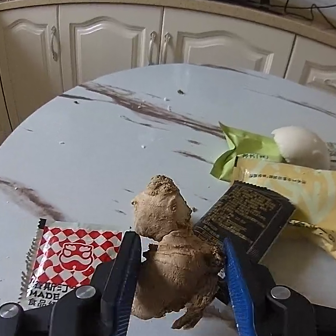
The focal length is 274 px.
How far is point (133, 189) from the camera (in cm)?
26.4
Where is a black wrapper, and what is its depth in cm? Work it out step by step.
Pixel: (244, 223)
Edges: (217, 200), (275, 240)
Size in the image = √((275 - 217)² + (240 - 200)²) = 70 px
Physical size ≈ 5.8 cm
Distance from the camera = focal length · physical size / size in the image = 274 · 5.8 / 70 = 22.7 cm
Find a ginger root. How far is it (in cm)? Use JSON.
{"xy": [173, 255], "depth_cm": 10.7}
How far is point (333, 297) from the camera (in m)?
0.193
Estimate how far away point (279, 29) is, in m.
0.607
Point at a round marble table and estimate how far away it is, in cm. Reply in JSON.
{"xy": [94, 148], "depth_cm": 30.0}
